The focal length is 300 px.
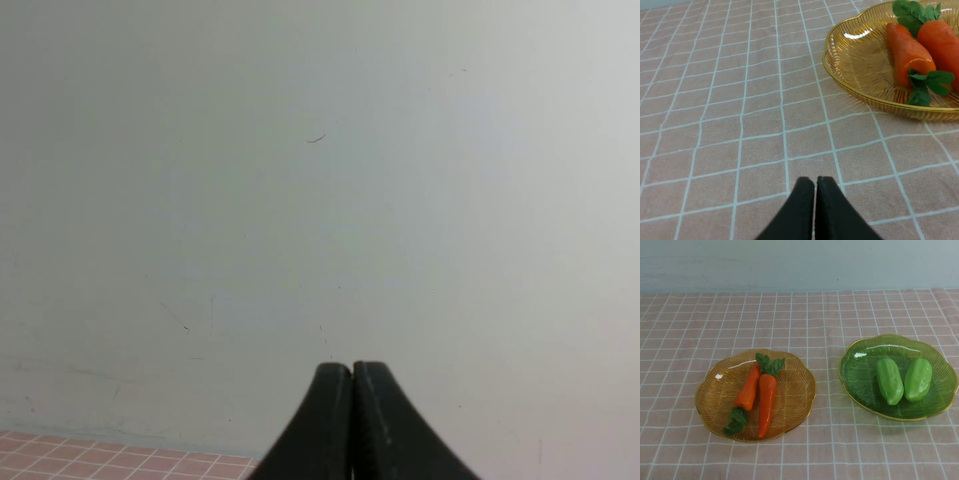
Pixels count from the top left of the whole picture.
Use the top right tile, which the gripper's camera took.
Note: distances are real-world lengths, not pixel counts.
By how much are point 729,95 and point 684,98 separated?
0.063 meters

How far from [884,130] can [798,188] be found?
209 millimetres

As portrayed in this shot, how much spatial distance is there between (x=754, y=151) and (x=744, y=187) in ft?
0.144

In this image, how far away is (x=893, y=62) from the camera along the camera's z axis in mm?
374

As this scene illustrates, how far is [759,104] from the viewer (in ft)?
1.185

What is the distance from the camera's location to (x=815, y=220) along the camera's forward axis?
0.347 ft

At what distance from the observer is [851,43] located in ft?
1.329

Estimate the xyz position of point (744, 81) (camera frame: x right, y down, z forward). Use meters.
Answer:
(-0.073, -0.052, 0.405)

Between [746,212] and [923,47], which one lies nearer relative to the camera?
[746,212]

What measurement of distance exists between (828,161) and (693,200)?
12.6 cm

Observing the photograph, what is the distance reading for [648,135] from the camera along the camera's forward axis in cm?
35.3

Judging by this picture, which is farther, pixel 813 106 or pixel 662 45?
pixel 662 45

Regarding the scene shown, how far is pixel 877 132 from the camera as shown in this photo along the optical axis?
0.961ft

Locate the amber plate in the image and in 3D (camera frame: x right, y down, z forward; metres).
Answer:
(859, 66), at (0.077, -0.068, 0.381)

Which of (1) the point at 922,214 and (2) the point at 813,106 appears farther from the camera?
(2) the point at 813,106

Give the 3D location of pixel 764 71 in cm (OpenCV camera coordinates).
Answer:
(-4.8, -6.7, 41.6)

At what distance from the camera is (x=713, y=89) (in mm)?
403

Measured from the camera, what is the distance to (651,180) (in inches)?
11.74
